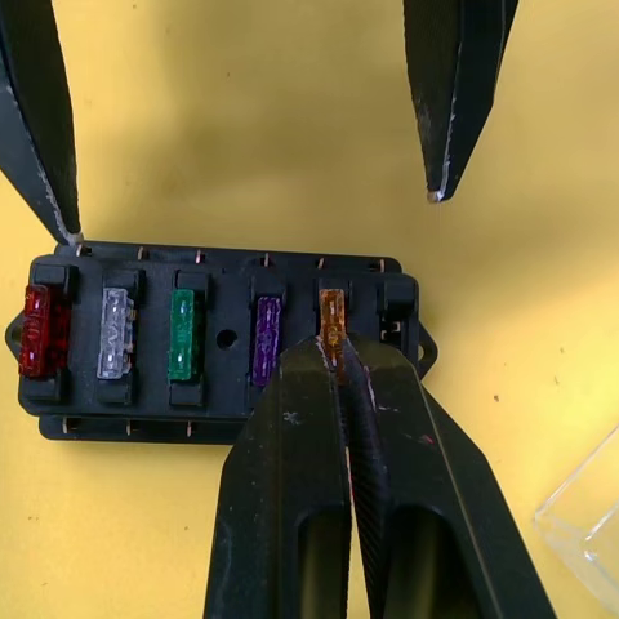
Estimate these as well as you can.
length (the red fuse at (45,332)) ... 0.020 meters.
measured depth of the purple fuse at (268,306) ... 0.121 meters.
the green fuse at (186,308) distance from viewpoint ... 0.117 meters.
